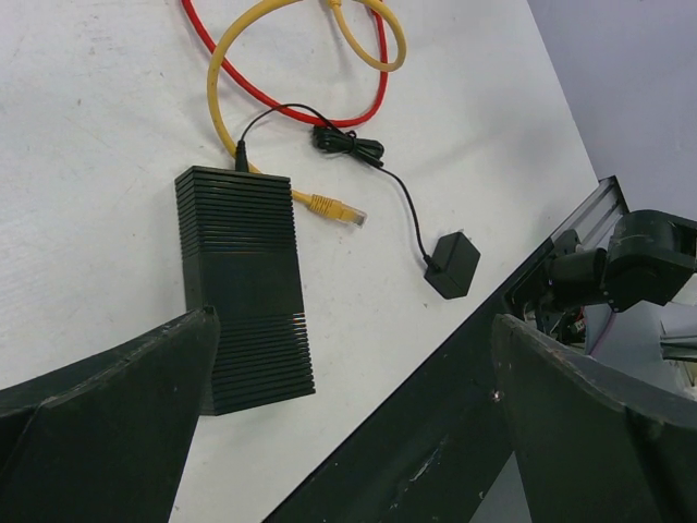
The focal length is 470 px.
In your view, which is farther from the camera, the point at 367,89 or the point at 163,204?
the point at 367,89

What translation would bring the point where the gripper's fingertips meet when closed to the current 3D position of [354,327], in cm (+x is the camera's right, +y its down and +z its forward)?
(0.4, 3.1, 20.5)

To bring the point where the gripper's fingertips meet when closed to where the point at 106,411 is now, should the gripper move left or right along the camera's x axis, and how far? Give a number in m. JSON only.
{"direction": "left", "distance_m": 0.048}

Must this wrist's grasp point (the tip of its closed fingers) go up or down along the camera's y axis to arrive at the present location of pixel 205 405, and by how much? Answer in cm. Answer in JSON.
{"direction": "down", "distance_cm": 5.9}

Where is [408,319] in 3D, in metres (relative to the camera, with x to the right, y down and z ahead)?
(0.051, 0.049, 0.391)

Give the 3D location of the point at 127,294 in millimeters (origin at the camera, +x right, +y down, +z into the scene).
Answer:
(-119, 18, 260)

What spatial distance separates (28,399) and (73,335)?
18.2cm

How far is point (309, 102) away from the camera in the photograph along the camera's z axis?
37.0 centimetres

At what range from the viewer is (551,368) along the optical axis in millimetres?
98

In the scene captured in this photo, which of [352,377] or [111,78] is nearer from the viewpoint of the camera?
[111,78]

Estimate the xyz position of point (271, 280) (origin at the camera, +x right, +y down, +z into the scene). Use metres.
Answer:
(-0.046, 0.012, 0.288)

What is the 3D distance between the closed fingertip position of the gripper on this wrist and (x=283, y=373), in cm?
14.4

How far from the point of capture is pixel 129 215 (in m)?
0.269

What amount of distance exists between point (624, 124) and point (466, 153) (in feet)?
1.199

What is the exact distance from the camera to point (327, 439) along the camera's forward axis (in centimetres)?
32.0

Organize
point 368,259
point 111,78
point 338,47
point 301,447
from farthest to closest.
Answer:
point 338,47 → point 368,259 → point 301,447 → point 111,78

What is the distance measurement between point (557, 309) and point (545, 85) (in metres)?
0.327

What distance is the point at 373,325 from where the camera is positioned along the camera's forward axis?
14.40 inches

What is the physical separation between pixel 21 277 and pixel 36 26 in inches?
5.38

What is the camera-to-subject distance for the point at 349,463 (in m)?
0.326

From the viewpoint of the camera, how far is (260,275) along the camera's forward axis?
28.4cm

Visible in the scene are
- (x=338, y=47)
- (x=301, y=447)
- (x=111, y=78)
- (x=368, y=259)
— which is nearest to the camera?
(x=111, y=78)

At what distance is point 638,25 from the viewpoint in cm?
62.9

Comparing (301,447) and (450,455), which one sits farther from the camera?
(450,455)

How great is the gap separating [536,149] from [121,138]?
498 millimetres

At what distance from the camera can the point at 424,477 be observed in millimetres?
364

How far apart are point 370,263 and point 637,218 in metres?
0.284
